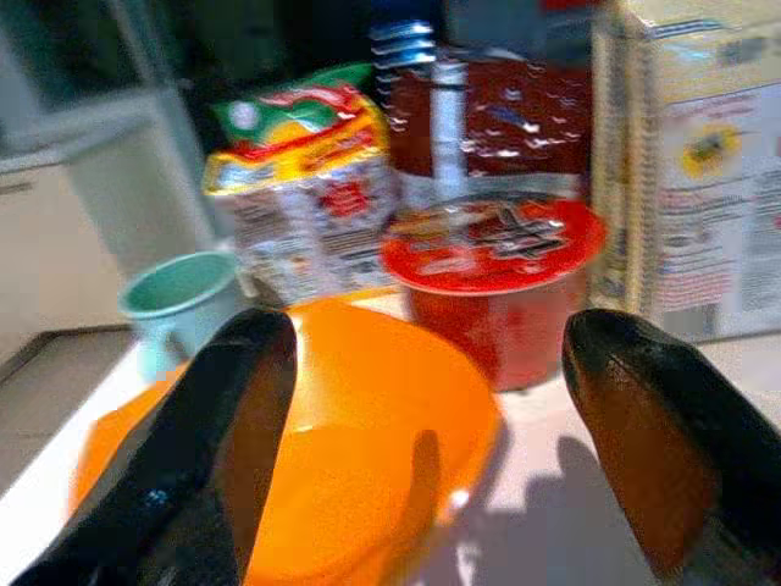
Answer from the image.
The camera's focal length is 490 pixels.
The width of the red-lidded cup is 9.7 cm.
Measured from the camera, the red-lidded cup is 25.7 cm away.
